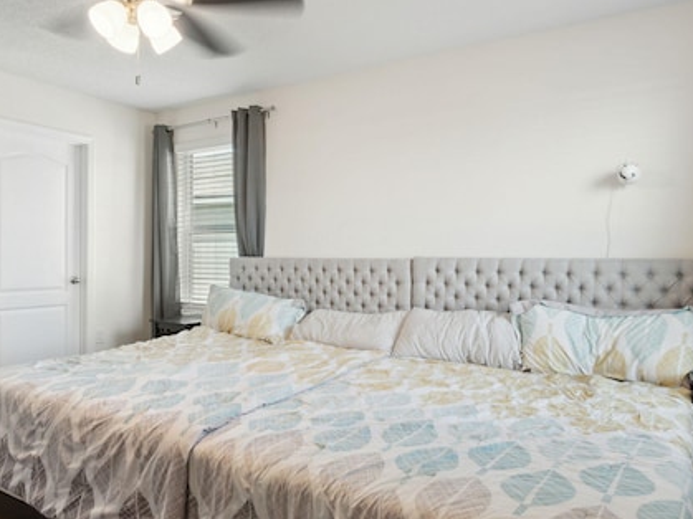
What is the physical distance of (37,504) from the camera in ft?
6.99

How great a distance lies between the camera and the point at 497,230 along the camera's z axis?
3410mm

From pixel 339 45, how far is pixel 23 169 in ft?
8.90

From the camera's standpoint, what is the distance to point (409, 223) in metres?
3.71

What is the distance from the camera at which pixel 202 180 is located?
4750 mm

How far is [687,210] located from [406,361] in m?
1.74

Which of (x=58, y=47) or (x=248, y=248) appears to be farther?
(x=248, y=248)

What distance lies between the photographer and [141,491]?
1.83m

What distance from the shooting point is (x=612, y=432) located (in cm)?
190

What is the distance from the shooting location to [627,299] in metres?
2.99

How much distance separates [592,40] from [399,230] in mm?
1670

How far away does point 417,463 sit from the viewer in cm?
161

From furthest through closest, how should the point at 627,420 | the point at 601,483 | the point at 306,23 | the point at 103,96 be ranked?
the point at 103,96 > the point at 306,23 > the point at 627,420 > the point at 601,483

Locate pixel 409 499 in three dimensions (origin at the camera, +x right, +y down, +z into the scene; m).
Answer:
(0.16, 0.65, 1.41)

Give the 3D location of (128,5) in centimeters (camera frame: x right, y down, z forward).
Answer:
(-93, -108, 205)

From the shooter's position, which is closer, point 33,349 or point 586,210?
point 586,210

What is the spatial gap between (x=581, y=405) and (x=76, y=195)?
13.7 feet

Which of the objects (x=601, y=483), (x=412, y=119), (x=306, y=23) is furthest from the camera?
(x=412, y=119)

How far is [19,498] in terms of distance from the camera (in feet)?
7.53

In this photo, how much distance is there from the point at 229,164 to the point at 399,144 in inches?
67.7

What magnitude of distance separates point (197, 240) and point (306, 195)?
1338 mm

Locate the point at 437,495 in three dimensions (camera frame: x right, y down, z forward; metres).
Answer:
(0.24, 0.64, 1.42)

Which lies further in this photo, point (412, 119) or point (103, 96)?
point (103, 96)
